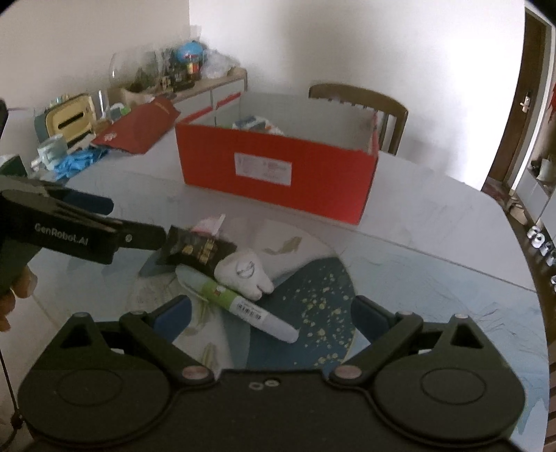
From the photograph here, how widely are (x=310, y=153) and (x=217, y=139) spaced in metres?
0.12

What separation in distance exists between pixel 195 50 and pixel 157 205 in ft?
3.50

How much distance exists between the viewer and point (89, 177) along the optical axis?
0.43 meters

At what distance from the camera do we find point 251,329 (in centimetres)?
22.5

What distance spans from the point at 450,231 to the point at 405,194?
10.2 cm

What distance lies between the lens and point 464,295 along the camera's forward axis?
24.7 cm

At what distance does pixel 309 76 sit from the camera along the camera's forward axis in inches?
39.28

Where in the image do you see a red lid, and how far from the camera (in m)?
(139,125), 0.517 m

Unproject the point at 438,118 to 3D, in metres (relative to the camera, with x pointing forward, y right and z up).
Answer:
(0.868, 0.721, 0.519)

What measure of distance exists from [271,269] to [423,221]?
0.805ft

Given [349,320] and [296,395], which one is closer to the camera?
[296,395]

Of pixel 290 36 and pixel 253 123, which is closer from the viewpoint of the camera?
pixel 253 123

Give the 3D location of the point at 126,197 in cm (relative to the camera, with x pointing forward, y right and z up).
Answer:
(37.3, -24.0, 6.5)

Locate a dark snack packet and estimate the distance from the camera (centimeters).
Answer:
(198, 252), 25.3 centimeters

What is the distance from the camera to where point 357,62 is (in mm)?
871

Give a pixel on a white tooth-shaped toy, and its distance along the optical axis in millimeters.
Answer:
[245,273], 242 millimeters

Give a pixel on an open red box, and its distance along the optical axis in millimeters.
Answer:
[278, 174], 319 millimeters

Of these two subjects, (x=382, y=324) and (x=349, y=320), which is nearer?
(x=382, y=324)

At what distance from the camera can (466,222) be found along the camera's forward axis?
13.72 inches

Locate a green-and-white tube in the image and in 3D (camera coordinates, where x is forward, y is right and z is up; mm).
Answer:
[239, 306], at (223, -29, -61)

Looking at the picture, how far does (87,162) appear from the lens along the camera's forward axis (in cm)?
46.0

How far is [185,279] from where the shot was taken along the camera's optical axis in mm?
247
